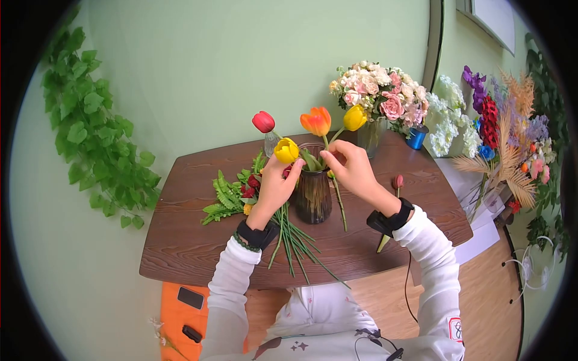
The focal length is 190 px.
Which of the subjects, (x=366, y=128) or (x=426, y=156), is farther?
(x=426, y=156)

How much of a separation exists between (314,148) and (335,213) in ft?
0.69

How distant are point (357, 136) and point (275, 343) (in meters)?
0.66

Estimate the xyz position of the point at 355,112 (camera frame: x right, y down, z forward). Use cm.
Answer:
(11.0, -13.5, 29.2)

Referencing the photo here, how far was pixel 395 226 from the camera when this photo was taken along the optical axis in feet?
0.92

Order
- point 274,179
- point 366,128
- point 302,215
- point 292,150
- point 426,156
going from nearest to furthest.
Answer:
point 292,150 → point 274,179 → point 302,215 → point 366,128 → point 426,156

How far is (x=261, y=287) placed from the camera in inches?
16.48

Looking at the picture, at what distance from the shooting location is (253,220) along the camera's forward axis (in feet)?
1.09

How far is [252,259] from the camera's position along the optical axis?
0.33 m

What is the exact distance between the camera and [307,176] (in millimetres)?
380

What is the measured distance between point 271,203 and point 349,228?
263mm

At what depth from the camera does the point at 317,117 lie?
0.25 metres

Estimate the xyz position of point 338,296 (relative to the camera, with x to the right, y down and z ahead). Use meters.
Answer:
(0.139, 0.321, 0.475)

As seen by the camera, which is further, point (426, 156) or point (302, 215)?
point (426, 156)

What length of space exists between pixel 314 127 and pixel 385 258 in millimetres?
387

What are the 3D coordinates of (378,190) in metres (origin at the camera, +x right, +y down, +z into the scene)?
(0.143, 0.002, 0.287)

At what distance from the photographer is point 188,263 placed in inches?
18.22

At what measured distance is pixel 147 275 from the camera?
433 millimetres

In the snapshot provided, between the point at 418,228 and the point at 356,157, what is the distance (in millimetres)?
164

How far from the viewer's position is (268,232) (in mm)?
372

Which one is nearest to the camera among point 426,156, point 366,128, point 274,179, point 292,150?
point 292,150

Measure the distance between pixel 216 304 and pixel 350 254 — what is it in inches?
13.31
